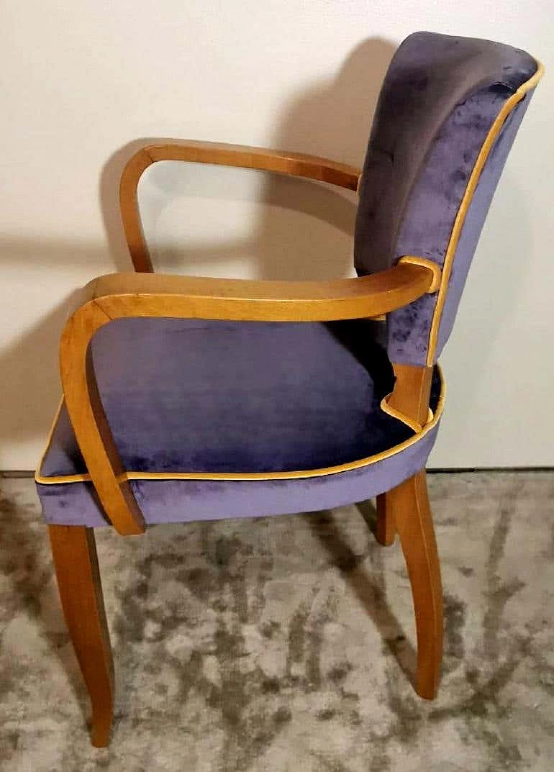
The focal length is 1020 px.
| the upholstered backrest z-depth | 112.9 centimetres |
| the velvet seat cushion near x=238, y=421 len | 48.8 centimetres |
